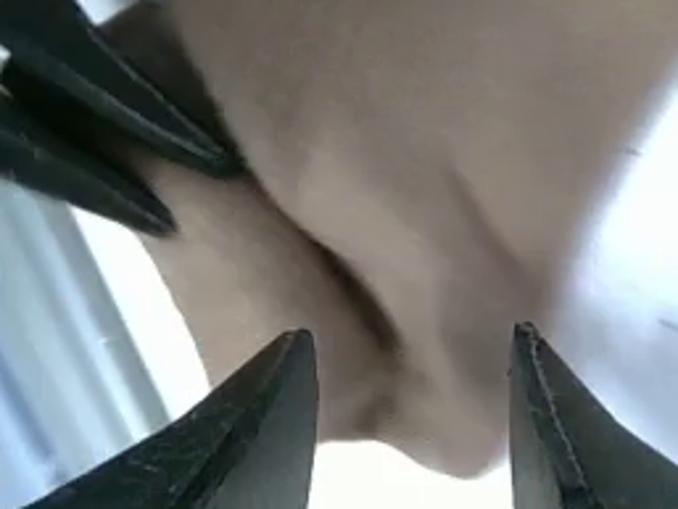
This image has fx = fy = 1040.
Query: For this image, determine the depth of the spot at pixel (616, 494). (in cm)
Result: The spot at pixel (616, 494) has a depth from the camera of 8.6 centimeters.
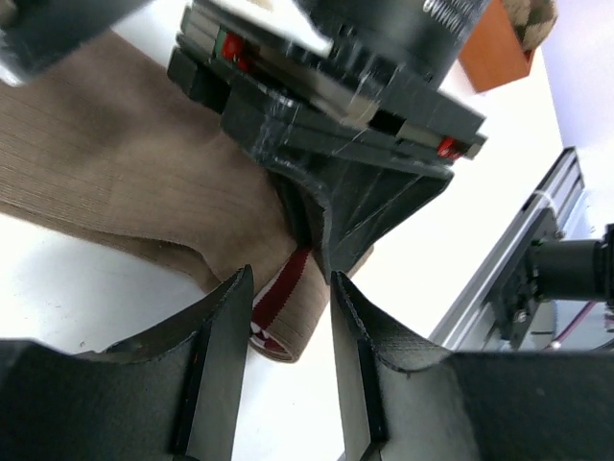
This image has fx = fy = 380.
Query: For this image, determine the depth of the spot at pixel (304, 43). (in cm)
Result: The spot at pixel (304, 43) has a depth from the camera of 8.2 centimeters.
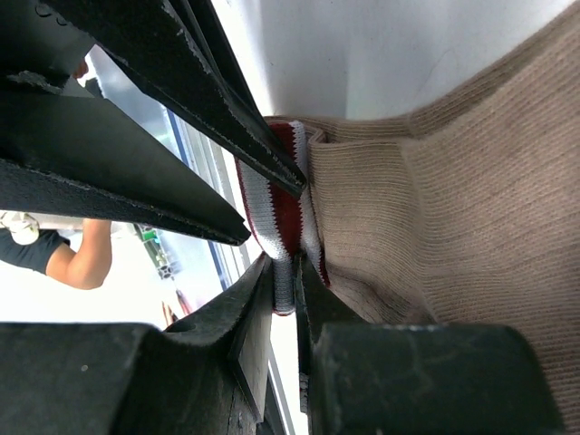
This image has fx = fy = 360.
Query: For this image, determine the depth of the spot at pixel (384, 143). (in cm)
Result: The spot at pixel (384, 143) has a depth from the camera of 9.9 centimeters.
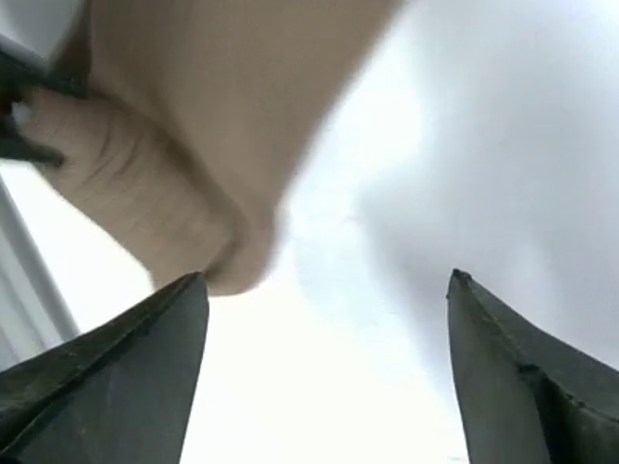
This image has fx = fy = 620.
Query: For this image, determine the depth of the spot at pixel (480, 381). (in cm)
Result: The spot at pixel (480, 381) has a depth from the camera of 11.2 centimeters.
